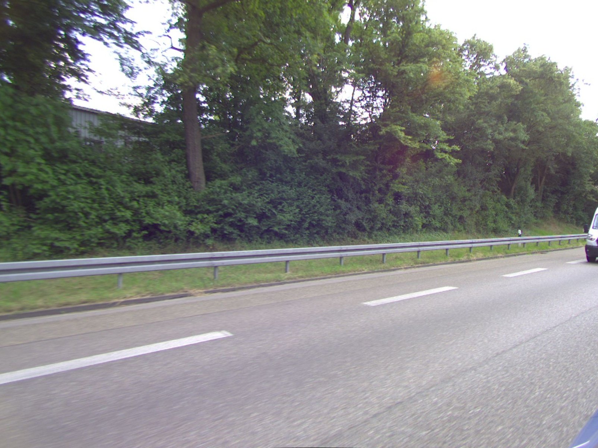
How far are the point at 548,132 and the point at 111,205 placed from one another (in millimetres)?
27075

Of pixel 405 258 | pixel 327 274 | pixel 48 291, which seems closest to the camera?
pixel 48 291

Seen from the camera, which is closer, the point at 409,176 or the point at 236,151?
the point at 236,151

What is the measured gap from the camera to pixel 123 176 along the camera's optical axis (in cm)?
1045

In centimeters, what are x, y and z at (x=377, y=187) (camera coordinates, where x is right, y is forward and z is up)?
(350, 1634, 155)

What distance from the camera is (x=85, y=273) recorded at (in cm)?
699

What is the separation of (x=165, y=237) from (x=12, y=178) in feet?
12.6

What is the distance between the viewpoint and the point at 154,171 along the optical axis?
1172 cm

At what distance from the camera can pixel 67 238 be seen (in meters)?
9.43

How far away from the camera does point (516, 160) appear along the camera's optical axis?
91.1 ft

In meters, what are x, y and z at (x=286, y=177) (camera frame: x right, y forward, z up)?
(-0.48, 14.04, 1.69)

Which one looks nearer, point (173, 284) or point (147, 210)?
point (173, 284)

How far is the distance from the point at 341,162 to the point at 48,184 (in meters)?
10.5

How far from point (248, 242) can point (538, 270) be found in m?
9.59

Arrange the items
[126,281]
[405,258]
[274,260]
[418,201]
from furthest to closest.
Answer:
1. [418,201]
2. [405,258]
3. [274,260]
4. [126,281]

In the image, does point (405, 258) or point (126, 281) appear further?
point (405, 258)

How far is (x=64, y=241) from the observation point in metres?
9.24

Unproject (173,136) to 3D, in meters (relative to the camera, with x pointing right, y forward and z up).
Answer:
(-4.00, 12.11, 2.70)

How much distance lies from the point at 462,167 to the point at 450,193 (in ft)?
9.50

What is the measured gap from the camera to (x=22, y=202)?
33.9 feet

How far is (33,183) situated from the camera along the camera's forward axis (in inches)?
419

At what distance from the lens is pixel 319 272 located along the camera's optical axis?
10.2 metres

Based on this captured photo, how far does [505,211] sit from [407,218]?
11.7 meters
